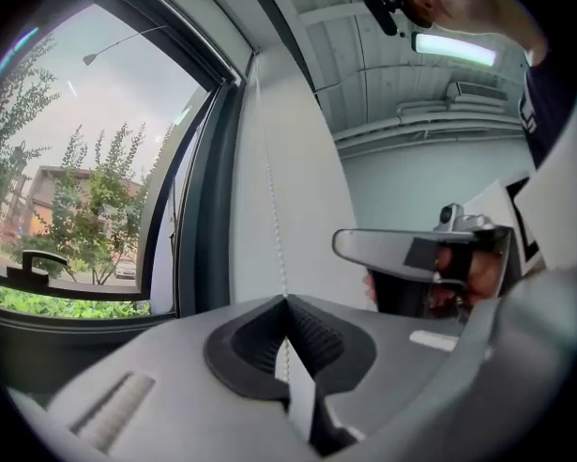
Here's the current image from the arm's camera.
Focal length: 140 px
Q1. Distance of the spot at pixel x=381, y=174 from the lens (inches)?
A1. 62.2

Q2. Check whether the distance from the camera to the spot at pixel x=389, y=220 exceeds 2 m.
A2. no

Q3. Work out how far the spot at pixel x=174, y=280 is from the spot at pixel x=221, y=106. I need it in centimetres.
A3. 48.9

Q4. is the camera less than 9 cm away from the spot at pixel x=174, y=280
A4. no

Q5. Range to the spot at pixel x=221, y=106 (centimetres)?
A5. 32.5

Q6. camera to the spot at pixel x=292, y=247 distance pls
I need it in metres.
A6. 0.211

